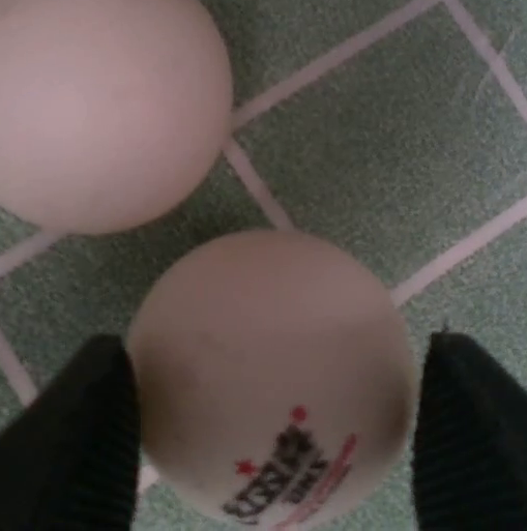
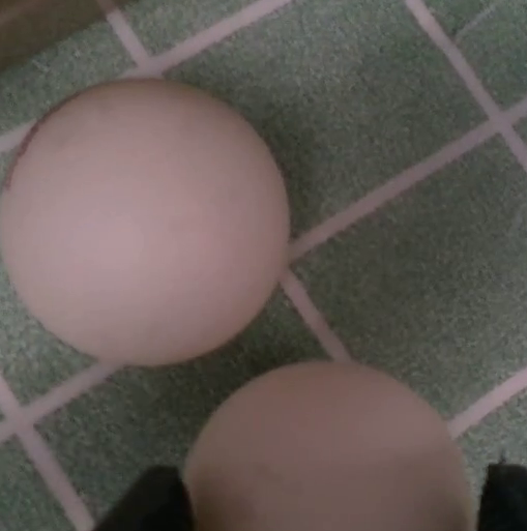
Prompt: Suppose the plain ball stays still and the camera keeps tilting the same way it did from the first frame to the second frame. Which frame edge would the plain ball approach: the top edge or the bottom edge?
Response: the bottom edge

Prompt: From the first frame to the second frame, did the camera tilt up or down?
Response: up

